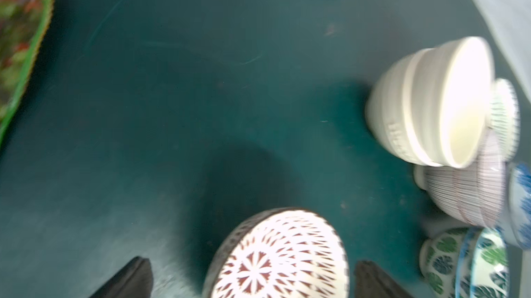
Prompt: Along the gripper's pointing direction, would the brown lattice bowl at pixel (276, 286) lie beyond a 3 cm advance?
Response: yes

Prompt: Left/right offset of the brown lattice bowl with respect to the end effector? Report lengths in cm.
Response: right by 1.9 cm

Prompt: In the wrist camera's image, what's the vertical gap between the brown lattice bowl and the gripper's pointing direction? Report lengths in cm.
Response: down by 9.9 cm

